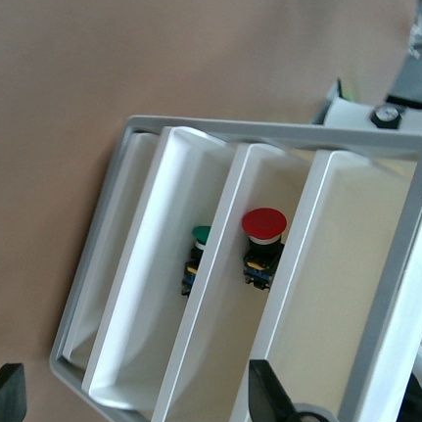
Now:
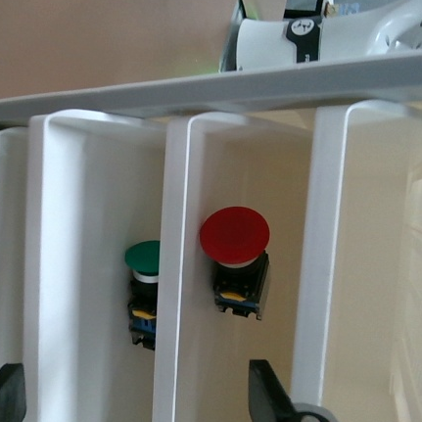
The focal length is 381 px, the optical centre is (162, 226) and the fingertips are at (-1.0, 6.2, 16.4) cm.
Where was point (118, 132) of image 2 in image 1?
[211, 147]
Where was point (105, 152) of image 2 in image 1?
[199, 158]
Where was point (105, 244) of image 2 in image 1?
[182, 220]
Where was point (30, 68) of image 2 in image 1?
[166, 101]
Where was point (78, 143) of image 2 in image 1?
[185, 149]
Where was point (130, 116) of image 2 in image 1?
[220, 138]
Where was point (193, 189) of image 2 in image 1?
[244, 187]
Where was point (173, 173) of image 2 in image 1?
[234, 174]
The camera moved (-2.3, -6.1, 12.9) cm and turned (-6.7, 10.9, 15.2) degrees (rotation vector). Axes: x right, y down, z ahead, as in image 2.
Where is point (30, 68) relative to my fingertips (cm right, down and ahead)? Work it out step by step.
Match in image 1: (166, 101)
Lens distortion: small
Without the rotation = (166, 101) rotated by (6.7, -10.9, -15.2) degrees = (50, 60)
Parallax in x = 50 − 30 = 20 px
Pixels from centre = 50 − 162 = -112 px
Depth = (focal length × move right − pixels from centre × move ahead) / parallax = (381 × (-2.3) − (-112) × 12.9) / 20 = (-876.3 − (-1444.8)) / 20 = 568.5 / 20 = 28.4 cm
Right of the camera ≈ -10.0 cm
Down from the camera ≈ -12.0 cm
From the fingertips = (right, down, depth) − fingertips = (-10.0, -12.0, 28.4) − (-1.0, 6.2, 16.4) = (-9.0, -18.2, 12.0) cm
Is that point where the fingertips would close? no
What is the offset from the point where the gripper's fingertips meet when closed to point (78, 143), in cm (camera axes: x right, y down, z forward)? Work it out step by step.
Match in image 1: (185, 149)
Lens distortion: small
Without the rotation = (185, 149) rotated by (6.7, -10.9, -15.2) degrees = (84, 107)
Parallax in y = 107 − 143 = -36 px
Pixels from centre = 107 − 226 = -119 px
Depth = (focal length × move down − pixels from centre × move ahead) / parallax = (381 × (-6.1) − (-119) × 12.9) / (-36) = (-2324.1 − (-1535.1)) / (-36) = -789 / (-36) = 21.9 cm
Right of the camera = (x − centre x) × depth / focal length = (78 − 162) × 21.9 / 381 = -4.8 cm
Down from the camera = (y − centre y) × depth / focal length = (143 − 226) × 21.9 / 381 = -4.8 cm
From the fingertips = (right, down, depth) − fingertips = (-4.8, -4.8, 21.9) − (-1.0, 6.2, 16.4) = (-3.8, -11.0, 5.5) cm
Is that point where the fingertips would close? no
